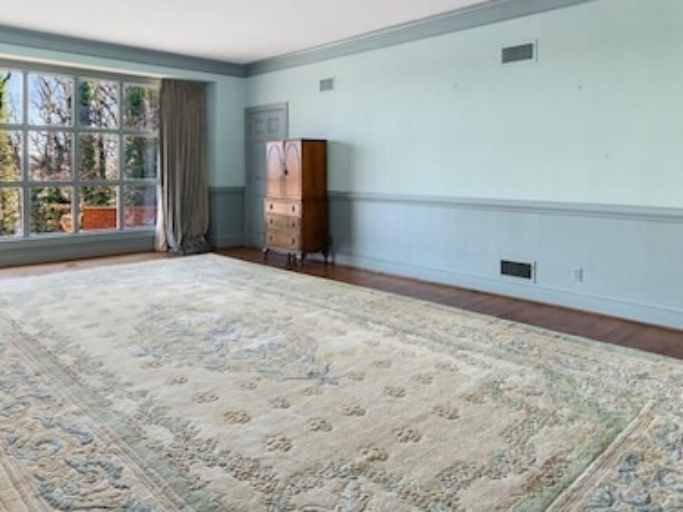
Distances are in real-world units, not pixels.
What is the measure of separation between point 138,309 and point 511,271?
333 centimetres

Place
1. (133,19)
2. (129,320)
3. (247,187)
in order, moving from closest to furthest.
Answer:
(129,320) < (133,19) < (247,187)

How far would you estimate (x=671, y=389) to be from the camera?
309 centimetres

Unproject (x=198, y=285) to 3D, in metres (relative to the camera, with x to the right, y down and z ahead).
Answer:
(-1.39, 0.28, 5.25)

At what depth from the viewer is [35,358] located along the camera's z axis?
10.7 feet

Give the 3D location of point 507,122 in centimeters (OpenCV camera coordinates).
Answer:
(153, -126, 514)

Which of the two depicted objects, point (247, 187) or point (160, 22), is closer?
point (160, 22)

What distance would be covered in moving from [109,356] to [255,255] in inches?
166

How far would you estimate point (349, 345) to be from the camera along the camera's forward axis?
3641 millimetres

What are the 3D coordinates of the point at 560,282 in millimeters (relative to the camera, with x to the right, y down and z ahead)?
(1881, 211, 4951)

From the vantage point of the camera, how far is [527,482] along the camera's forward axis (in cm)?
217

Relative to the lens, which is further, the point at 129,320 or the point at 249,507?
the point at 129,320

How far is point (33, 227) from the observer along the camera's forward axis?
6.53m

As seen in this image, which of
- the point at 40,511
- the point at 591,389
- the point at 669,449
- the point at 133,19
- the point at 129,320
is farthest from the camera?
the point at 133,19

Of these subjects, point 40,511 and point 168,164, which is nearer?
point 40,511

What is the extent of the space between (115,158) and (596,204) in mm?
5804

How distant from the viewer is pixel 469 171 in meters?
5.50

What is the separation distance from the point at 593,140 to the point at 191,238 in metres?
5.26

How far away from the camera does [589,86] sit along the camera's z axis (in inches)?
181

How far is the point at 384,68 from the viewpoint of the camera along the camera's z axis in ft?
20.1

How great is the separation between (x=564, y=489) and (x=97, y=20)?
5737mm

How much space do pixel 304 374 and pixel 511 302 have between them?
2.55 meters

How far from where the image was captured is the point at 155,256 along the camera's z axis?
7.06 m
